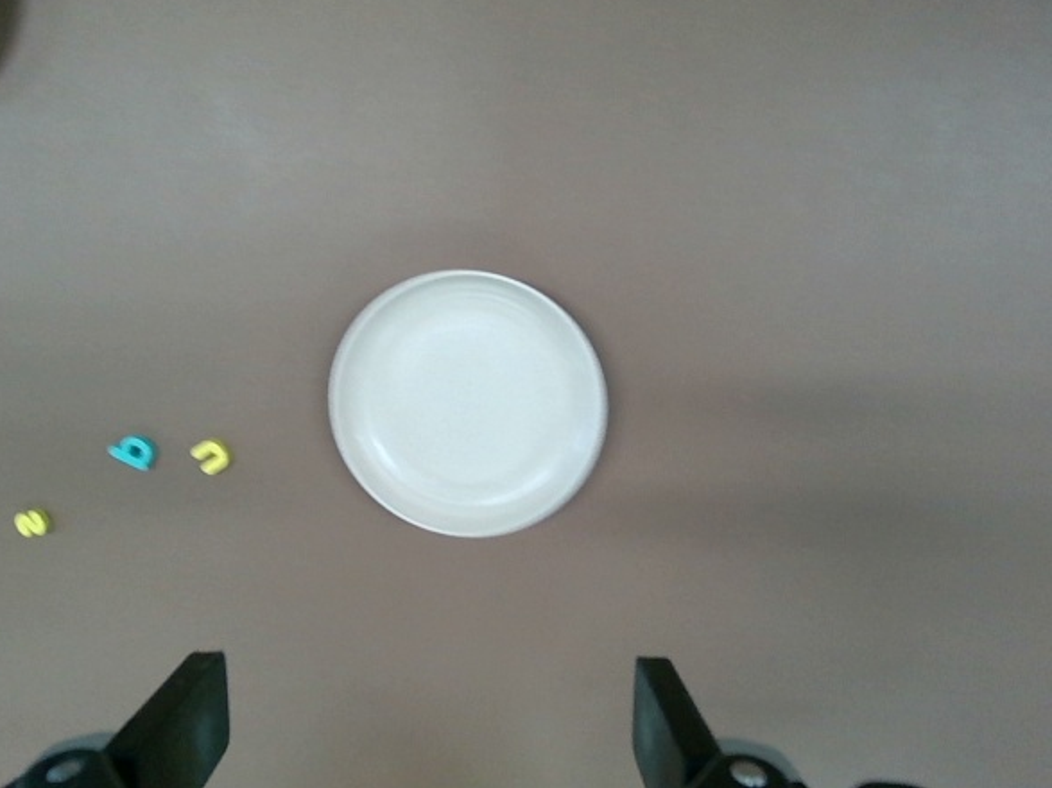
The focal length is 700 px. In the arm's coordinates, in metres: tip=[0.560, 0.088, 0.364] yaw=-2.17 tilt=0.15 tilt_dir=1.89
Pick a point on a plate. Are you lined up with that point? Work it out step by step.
Plate: pixel (468, 385)
Spot straight below the gripper: (506, 387)
Offset right in the image ≈ -0.029 m
Offset up in the image ≈ 0.001 m
Image right, in the arm's axes = (cos(yaw), sin(yaw)) = (cos(-2.17), sin(-2.17)) = (-0.564, -0.826)
Image up, in the arm's axes = (-sin(yaw), cos(yaw)) = (0.826, -0.564)
Move = offset right × image right + offset up × image up = -0.029 × (-0.564, -0.826) + 0.001 × (0.826, -0.564) = (0.017, 0.023) m
Target = tip + move = (0.560, 0.088) + (0.017, 0.023) = (0.577, 0.111) m
Distance to move = √(0.017² + 0.023²) = 0.029 m
Lined up (within 0.02 m)? 0.029 ≥ 0.02, so no
